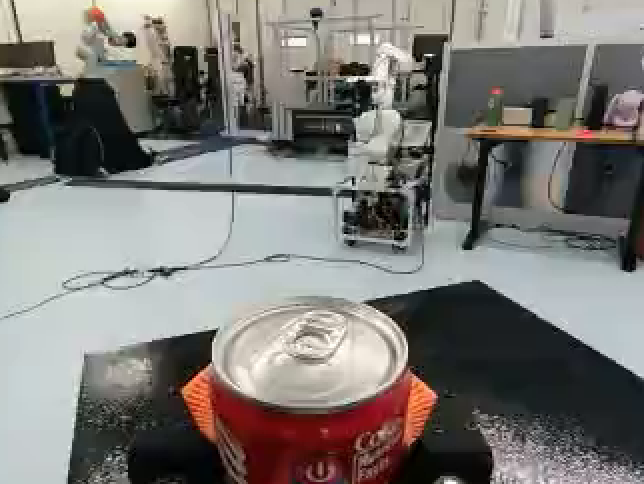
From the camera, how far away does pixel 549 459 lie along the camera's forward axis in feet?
1.101

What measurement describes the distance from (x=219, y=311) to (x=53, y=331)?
2.401 ft

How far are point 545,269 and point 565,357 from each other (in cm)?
254.8

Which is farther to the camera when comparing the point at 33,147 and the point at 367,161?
the point at 33,147

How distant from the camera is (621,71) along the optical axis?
2940mm

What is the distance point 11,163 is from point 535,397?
269.44 inches

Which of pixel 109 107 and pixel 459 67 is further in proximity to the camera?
pixel 109 107

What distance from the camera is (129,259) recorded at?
291.3cm

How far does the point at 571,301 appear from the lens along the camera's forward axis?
237.0 centimetres

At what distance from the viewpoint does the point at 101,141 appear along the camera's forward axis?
204.41 inches

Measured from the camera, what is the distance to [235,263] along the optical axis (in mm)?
2856

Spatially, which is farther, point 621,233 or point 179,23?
point 179,23

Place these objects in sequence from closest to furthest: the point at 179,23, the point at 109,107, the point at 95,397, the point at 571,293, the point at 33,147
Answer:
the point at 95,397 → the point at 571,293 → the point at 109,107 → the point at 33,147 → the point at 179,23

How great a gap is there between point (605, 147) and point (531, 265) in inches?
38.13

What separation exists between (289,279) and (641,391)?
2297 mm

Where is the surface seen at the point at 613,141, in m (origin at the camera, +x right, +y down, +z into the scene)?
(1.591, -0.540, 2.705)

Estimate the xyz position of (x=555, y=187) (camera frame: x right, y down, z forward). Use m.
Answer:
(1.573, -0.357, 3.312)

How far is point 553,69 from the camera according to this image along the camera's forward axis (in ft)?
10.025

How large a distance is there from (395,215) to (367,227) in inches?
7.75

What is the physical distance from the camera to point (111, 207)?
13.395ft

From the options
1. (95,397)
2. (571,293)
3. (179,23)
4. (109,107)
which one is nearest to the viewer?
(95,397)

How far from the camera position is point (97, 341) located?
6.573 feet

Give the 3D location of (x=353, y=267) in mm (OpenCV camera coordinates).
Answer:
(180, 157, 2794)
